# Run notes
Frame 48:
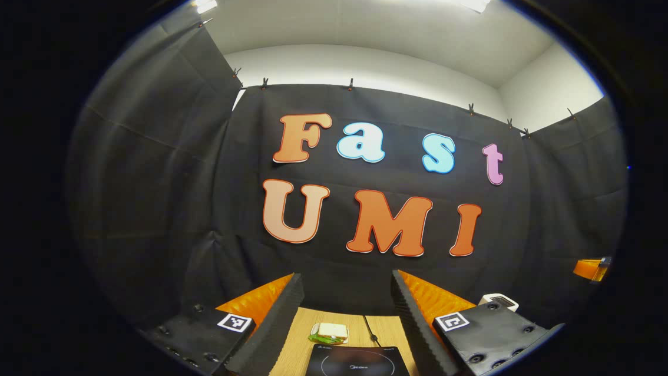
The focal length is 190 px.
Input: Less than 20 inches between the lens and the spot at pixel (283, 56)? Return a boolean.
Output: false
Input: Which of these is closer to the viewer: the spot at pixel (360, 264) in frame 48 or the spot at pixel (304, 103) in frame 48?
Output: the spot at pixel (360, 264) in frame 48
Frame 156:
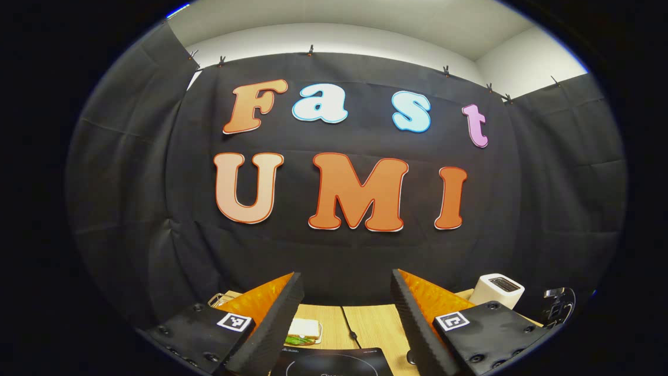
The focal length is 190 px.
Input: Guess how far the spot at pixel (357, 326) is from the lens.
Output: 18.8 inches
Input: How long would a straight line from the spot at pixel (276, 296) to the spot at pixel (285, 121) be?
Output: 29.0 inches
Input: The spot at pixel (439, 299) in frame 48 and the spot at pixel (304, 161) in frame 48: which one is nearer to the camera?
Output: the spot at pixel (439, 299) in frame 48
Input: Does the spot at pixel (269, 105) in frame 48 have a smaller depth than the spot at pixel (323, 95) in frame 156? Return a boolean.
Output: false
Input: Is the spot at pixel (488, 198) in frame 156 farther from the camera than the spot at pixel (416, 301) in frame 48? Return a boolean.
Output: true
